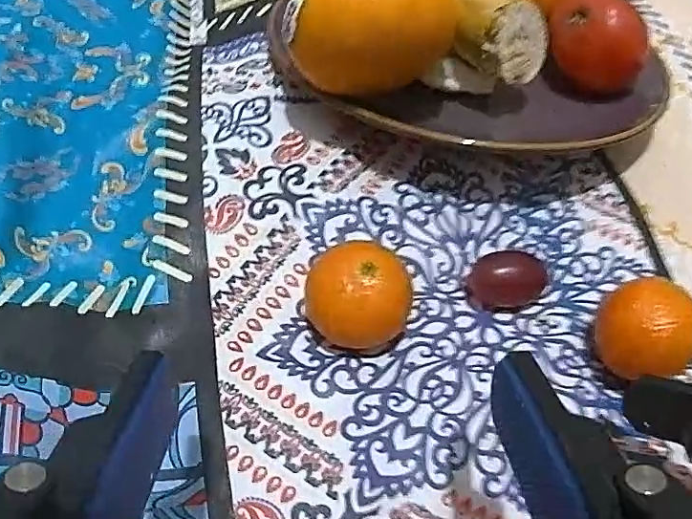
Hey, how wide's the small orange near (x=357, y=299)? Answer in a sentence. I'd put it at 3 cm.
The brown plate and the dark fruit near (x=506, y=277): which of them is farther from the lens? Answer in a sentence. The brown plate is more distant.
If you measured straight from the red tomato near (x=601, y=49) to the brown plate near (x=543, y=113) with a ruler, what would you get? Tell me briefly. approx 4 cm
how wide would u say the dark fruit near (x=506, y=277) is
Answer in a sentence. It measures about 2 cm.
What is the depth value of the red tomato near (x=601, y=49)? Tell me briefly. About 23 cm from the camera.
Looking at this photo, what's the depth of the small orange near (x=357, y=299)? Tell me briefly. About 17 cm from the camera.
